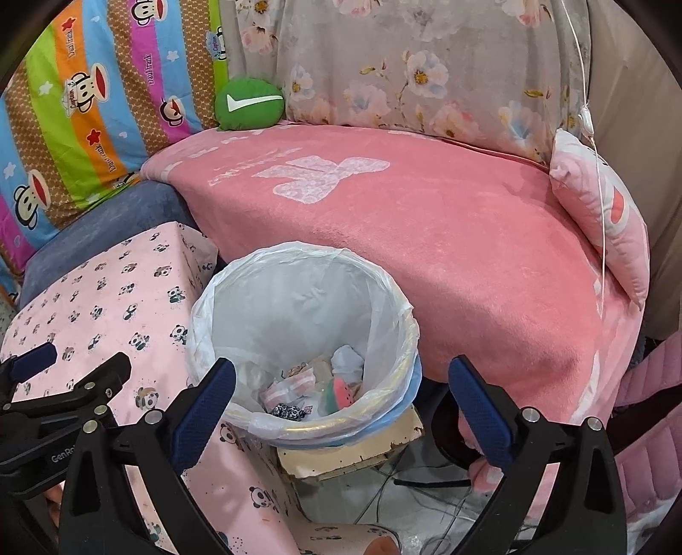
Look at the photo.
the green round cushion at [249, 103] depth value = 99 cm
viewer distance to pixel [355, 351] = 45 cm
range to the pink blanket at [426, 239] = 35 cm
